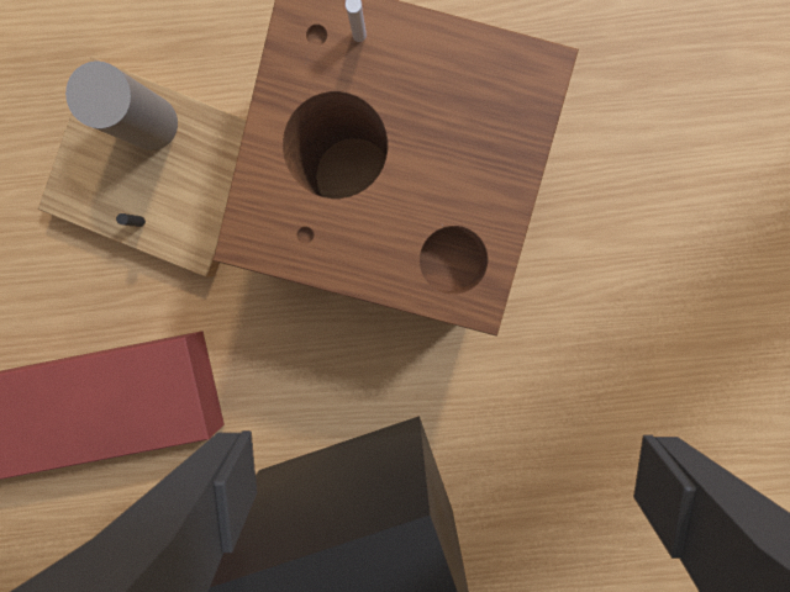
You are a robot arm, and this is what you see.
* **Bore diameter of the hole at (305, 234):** 0.6cm
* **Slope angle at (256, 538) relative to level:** 90°
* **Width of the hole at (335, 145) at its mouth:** 3.6cm
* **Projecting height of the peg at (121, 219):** 1.6cm
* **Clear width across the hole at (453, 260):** 2.4cm
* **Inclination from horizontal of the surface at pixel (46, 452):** 0°
